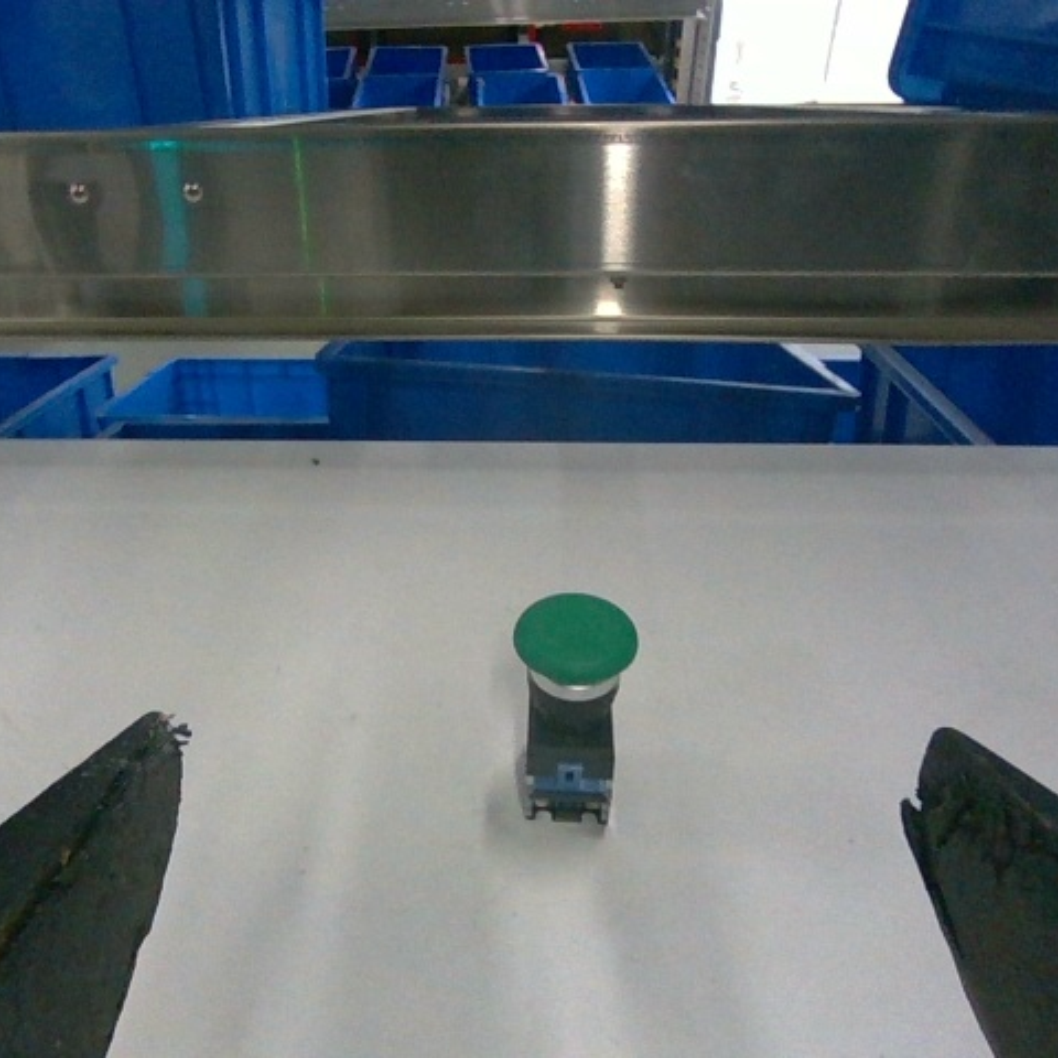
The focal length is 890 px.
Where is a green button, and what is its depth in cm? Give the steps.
Location: (574, 640)
Edge pixels: (514, 639), (638, 639)
Apparent size = 638 - 514 = 124 px
Real size ≈ 3.9 cm
Depth = focal length · real size / apparent size = 890 · 3.9 / 124 = 28.0 cm
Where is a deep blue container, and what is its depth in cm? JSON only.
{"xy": [966, 54], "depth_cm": 53.3}
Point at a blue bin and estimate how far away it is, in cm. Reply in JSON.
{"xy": [393, 391], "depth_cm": 78.5}
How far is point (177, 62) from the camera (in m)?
0.845
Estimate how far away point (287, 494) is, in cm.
47.9
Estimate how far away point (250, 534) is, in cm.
45.2
